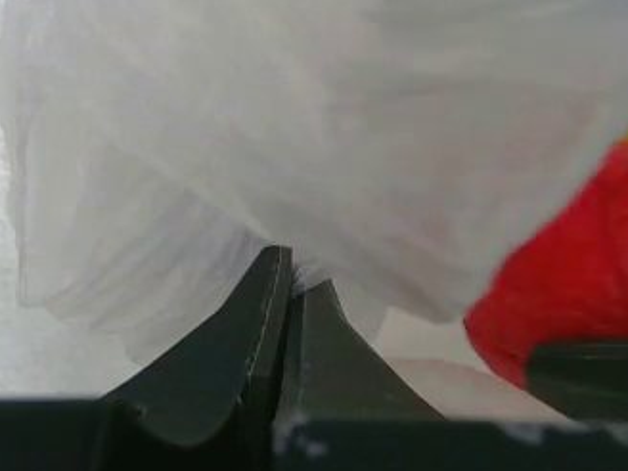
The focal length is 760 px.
Prompt: How far back is the spot at pixel (x=79, y=171) relative to the spot at pixel (x=324, y=347), as seen by the camera (m)?
Response: 0.156

Prompt: Depth reading at the spot at pixel (x=418, y=343) (m)?
Response: 0.289

Prompt: Find the depth of the spot at pixel (x=44, y=163). Report lengths in m.
Response: 0.252

Prompt: Estimate how far from the lens the spot at pixel (x=569, y=391) is. Report lengths in m.
Response: 0.152

Prompt: Please tell me the depth of the spot at pixel (x=77, y=316) as seen from the camera. Report lengths in m.
Response: 0.259

Prompt: What is the Euclidean distance between the spot at pixel (x=569, y=391) and the spot at pixel (x=418, y=343) (m)?
Response: 0.138

